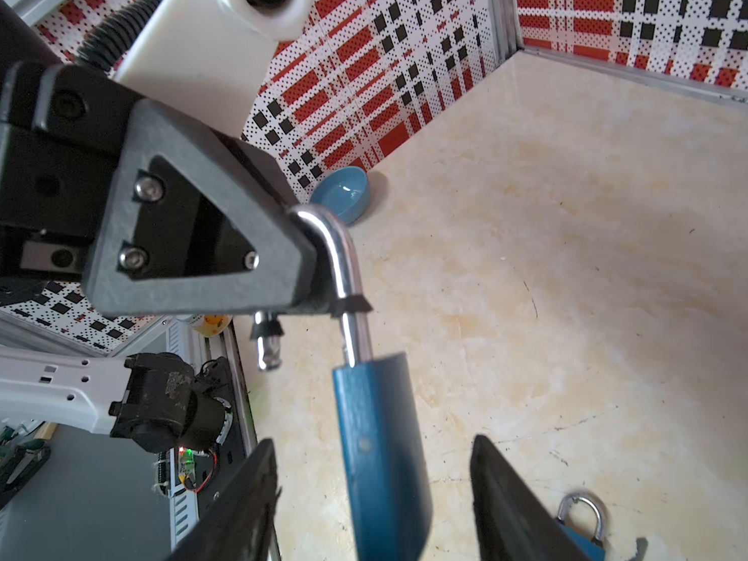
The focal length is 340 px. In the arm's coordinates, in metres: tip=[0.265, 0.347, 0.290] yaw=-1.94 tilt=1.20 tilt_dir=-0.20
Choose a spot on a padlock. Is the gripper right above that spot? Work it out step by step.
Padlock: at (595, 542)
Spot straight below the gripper: (494, 534)
Gap right in the image ≈ 0.075 m
Gap up in the image ≈ -0.008 m
Image right, in the arm's axes = (cos(yaw), sin(yaw)) = (cos(-1.94), sin(-1.94)) = (-0.361, -0.933)
Image up, in the arm's axes = (-sin(yaw), cos(yaw)) = (0.933, -0.361)
Move = gap right × image right + gap up × image up = 0.075 × (-0.361, -0.933) + (-0.008) × (0.933, -0.361) = (-0.035, -0.067) m
Goal = tip + move = (0.265, 0.347) + (-0.035, -0.067) = (0.230, 0.280) m
Length of the move = √((-0.035)² + (-0.067)²) = 0.076 m
Lined up (within 0.02 m)? 0.076 ≥ 0.02, so no
